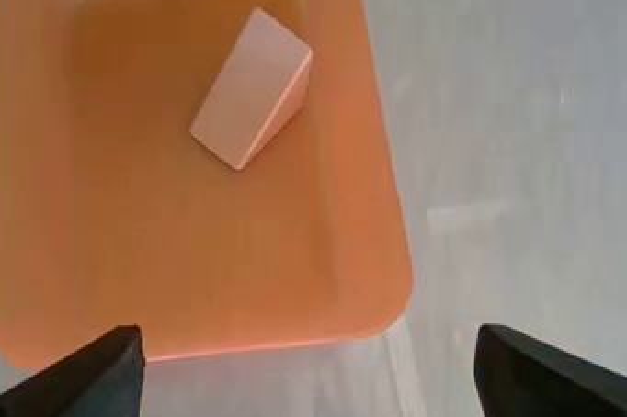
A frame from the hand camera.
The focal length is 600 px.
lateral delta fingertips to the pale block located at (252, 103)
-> left 9 millimetres
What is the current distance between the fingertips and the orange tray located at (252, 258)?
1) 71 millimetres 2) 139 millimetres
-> 2) 139 millimetres
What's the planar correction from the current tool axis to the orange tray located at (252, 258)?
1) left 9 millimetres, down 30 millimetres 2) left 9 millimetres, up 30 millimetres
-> 1) left 9 millimetres, down 30 millimetres
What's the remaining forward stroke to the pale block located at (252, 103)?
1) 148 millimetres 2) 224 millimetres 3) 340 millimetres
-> 1) 148 millimetres
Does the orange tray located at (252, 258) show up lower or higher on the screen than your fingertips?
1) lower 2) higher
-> 2) higher
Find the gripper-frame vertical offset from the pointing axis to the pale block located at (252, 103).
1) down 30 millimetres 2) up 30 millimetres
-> 2) up 30 millimetres
